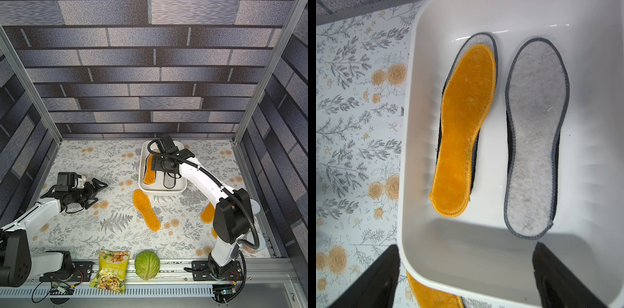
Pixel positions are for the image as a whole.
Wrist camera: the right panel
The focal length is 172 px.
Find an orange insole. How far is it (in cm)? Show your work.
Pixel: (464, 128)
Edges: (440, 214), (480, 43)
Apparent size = √((480 − 440)² + (214 − 43)²) = 176 px
True size ≈ 23.8 cm
Distance = focal length × true size / apparent size = 172 × 23.8 / 176 = 23.3 cm
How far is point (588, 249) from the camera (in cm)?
19.6
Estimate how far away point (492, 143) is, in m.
0.258
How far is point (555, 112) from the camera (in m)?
0.227
